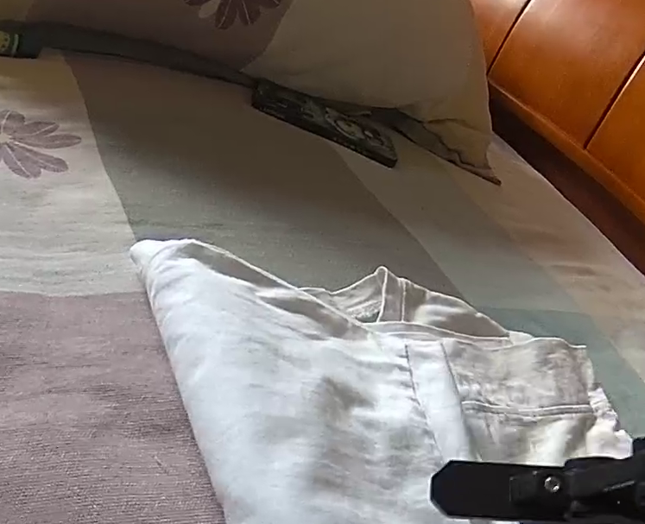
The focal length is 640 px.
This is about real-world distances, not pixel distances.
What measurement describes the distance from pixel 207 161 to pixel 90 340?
236 millimetres

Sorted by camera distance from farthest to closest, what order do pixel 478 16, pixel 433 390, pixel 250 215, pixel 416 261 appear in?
pixel 478 16
pixel 416 261
pixel 250 215
pixel 433 390

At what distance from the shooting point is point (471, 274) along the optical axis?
20.64 inches

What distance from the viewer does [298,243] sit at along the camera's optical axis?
17.05 inches

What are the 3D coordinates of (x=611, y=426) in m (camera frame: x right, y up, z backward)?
(0.202, -0.101, -0.401)

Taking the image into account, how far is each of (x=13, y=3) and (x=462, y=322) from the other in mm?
488

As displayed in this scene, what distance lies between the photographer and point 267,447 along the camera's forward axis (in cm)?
23.1

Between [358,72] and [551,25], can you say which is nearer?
[358,72]

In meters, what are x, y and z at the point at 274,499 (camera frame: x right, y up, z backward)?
(-0.016, -0.084, -0.217)

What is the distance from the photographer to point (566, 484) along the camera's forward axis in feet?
0.63

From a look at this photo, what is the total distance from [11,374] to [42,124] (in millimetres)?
260

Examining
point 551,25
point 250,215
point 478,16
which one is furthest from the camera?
point 478,16

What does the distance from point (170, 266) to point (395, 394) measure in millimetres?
126

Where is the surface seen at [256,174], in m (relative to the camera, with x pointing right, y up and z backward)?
(-0.050, 0.069, -0.500)

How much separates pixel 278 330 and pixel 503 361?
0.606ft

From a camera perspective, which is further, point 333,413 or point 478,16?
point 478,16

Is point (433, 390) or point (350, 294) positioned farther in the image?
point (350, 294)

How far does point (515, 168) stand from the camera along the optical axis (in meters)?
0.92

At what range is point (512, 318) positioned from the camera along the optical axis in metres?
0.49

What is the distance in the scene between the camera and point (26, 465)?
20.5cm

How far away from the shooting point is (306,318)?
325 millimetres

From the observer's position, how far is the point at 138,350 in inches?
11.15

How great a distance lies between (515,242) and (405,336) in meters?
0.32
